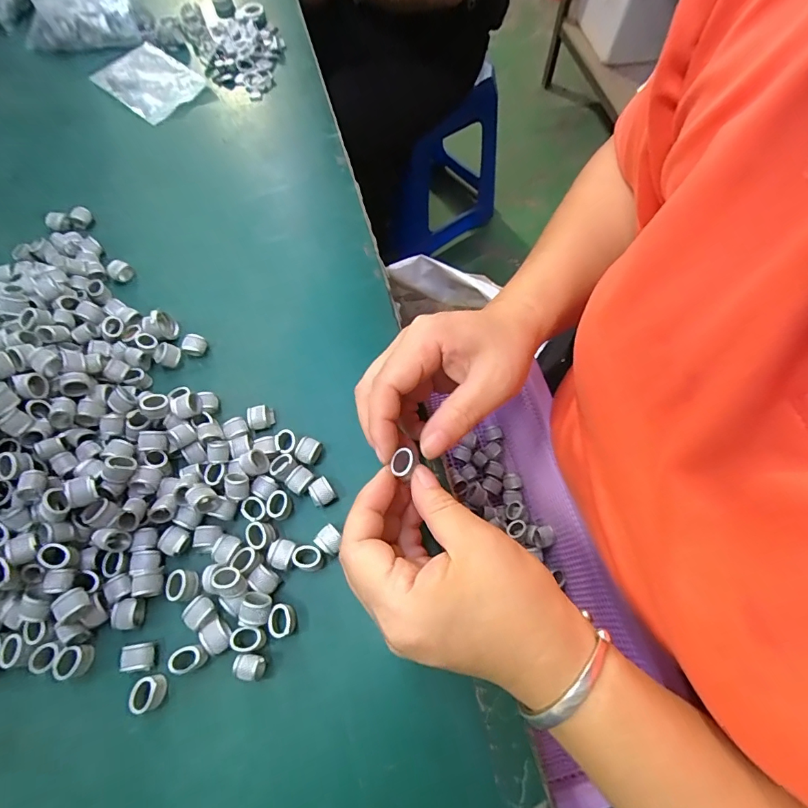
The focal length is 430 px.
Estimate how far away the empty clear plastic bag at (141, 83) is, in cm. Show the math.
Endpoints: (90, 77), (206, 86)
Physical size ≈ 12.5 cm
Apparent size = √((206 - 90)² + (86 - 77)²) = 116 px
Distance = focal length · physical size / apparent size = 430 · 12.5 / 116 = 46.3 cm
